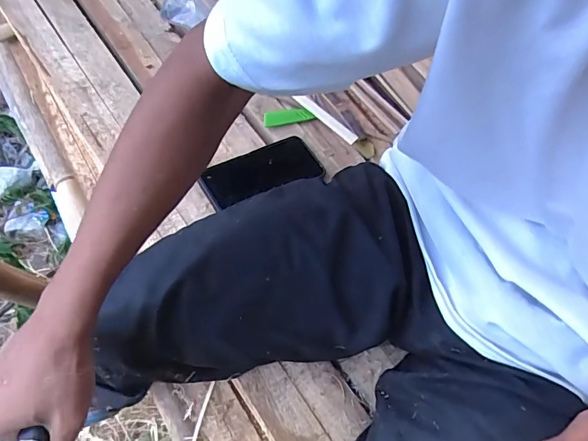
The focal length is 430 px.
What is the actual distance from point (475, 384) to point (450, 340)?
0.138 ft

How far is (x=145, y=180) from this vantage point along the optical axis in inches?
11.98

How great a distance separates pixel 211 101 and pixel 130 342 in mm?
240

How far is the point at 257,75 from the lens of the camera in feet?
0.931

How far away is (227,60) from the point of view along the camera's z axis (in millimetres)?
281

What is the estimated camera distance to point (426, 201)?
430 mm

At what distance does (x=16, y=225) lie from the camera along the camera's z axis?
126.2 centimetres

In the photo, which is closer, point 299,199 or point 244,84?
point 244,84

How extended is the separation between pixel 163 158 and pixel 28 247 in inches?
48.59

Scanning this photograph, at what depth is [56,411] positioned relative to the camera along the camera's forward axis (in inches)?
11.83

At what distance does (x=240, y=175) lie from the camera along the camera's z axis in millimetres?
563

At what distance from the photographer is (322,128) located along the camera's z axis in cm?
63.9

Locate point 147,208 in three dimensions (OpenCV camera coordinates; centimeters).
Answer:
(-11.0, -0.9, 31.3)

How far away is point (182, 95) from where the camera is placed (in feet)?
0.949

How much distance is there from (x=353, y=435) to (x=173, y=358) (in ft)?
0.685

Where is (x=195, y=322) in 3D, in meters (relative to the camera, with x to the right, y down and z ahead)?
(-0.095, 0.098, 0.409)

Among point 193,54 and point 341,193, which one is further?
point 341,193

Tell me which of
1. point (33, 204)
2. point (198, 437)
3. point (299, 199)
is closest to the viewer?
point (299, 199)

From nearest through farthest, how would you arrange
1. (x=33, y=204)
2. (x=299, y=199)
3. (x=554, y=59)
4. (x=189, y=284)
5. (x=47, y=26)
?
(x=554, y=59) < (x=189, y=284) < (x=299, y=199) < (x=47, y=26) < (x=33, y=204)

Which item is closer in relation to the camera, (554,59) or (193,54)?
(554,59)

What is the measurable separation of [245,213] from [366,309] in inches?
6.17

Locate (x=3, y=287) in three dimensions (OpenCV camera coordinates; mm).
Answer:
(-331, 76, 464)

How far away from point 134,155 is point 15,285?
0.985 feet
